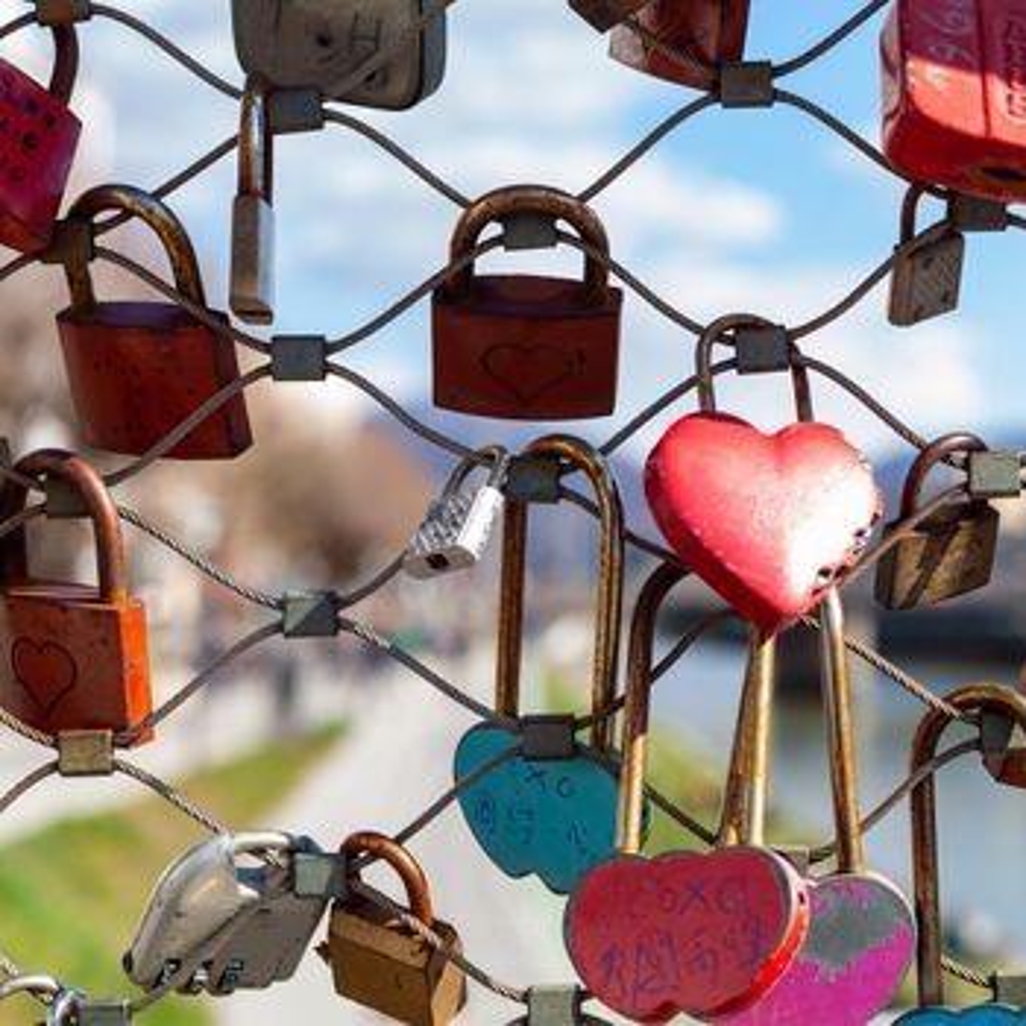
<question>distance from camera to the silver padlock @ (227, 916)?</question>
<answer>73.8cm</answer>
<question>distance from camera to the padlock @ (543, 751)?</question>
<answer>73.1cm</answer>
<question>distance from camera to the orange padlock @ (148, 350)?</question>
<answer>75.7cm</answer>
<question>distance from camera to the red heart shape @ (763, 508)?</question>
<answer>68.2cm</answer>
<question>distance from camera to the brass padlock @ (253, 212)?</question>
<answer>73.8cm</answer>
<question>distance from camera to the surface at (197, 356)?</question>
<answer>75.6cm</answer>
